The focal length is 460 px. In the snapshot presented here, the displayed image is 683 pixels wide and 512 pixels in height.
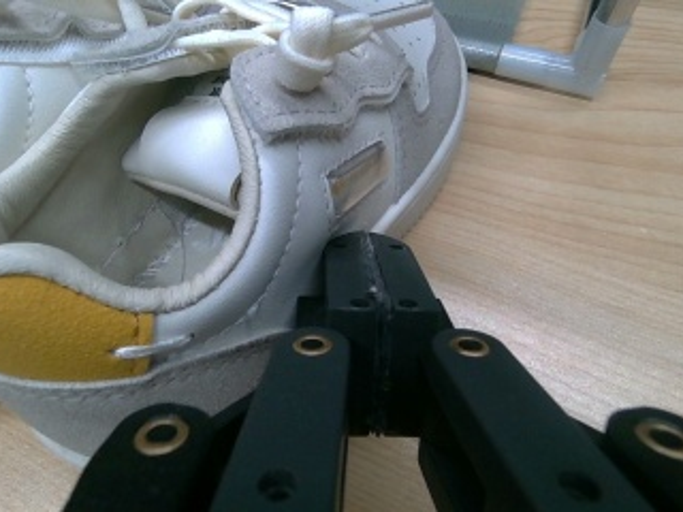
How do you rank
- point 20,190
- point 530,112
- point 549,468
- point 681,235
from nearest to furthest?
point 549,468 < point 20,190 < point 681,235 < point 530,112

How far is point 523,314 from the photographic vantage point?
0.123 metres

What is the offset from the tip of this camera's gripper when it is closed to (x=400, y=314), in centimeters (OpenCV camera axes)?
(0.5, 0.1, -3.6)

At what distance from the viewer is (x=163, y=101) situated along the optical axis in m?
0.102

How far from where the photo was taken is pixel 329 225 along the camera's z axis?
0.079 meters

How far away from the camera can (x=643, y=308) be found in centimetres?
12.3

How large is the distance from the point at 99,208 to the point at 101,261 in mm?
13

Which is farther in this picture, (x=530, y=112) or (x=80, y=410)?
(x=530, y=112)

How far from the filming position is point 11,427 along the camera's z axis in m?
0.115

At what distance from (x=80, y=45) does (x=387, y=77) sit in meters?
0.065

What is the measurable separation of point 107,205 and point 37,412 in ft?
0.170

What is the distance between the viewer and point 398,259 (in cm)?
9.3

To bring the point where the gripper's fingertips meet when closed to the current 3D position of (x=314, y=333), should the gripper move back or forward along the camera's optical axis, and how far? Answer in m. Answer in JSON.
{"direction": "back", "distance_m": 0.038}

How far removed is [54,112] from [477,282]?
109 mm

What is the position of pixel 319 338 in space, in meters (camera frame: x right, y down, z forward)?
(-0.004, 0.013, 0.073)

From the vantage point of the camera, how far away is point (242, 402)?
68 mm

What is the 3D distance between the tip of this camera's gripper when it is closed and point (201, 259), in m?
0.045

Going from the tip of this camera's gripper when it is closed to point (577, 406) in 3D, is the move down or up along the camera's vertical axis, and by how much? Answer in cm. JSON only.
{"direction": "down", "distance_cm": 2.7}

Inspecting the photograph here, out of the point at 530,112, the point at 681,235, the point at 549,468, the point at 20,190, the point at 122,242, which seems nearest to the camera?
the point at 549,468

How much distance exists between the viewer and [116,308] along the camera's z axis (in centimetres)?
6.2

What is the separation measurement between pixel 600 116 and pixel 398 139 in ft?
0.303

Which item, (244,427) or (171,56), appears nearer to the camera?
(244,427)

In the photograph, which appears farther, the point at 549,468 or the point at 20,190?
the point at 20,190

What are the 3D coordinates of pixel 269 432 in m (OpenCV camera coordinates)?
(-0.009, 0.021, 0.055)

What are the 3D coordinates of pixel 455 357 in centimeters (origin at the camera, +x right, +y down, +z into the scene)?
(1.7, 1.5, 7.0)

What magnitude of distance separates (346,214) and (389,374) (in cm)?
3.0

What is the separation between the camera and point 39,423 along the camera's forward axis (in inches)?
2.88
